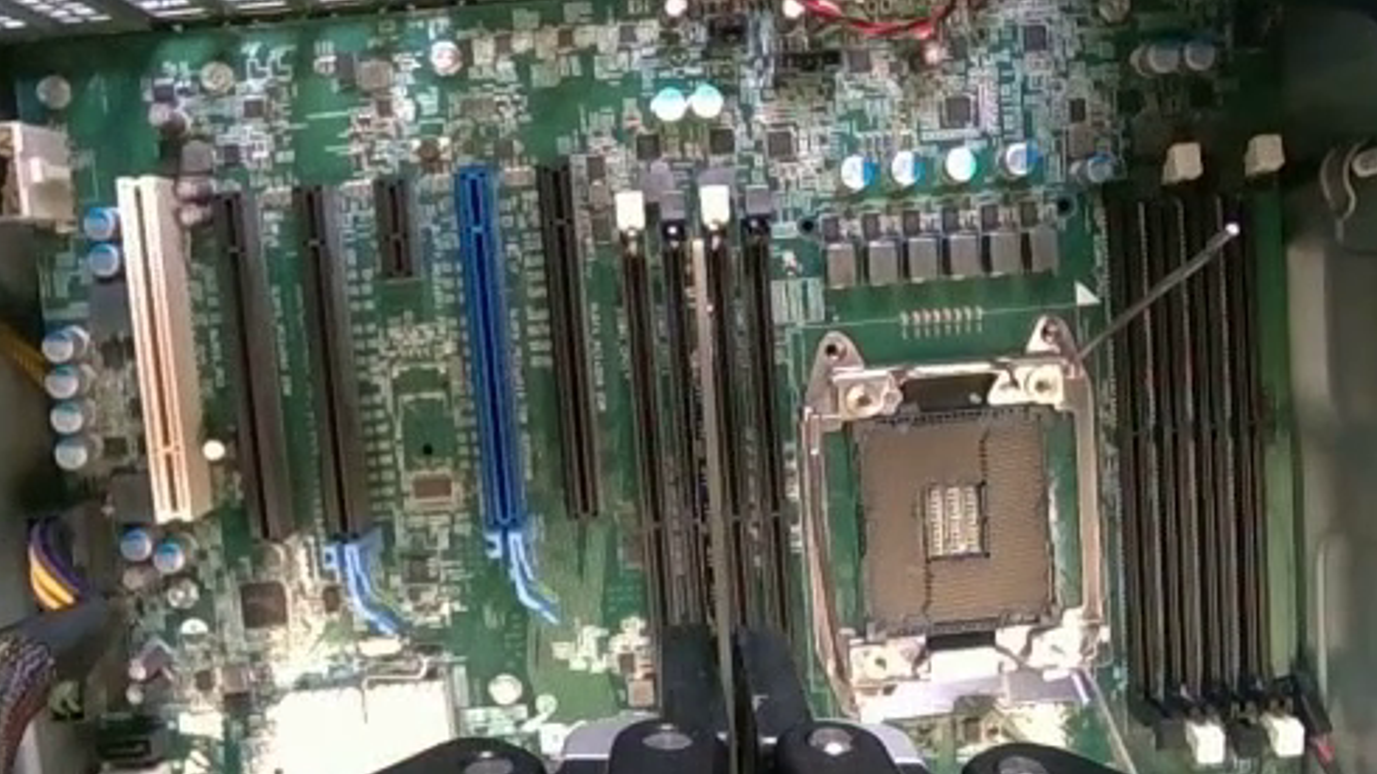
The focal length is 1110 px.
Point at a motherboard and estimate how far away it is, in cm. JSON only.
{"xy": [506, 340], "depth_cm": 28.5}
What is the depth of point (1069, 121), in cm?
28.5
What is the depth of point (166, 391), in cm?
27.3
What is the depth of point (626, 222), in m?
0.27
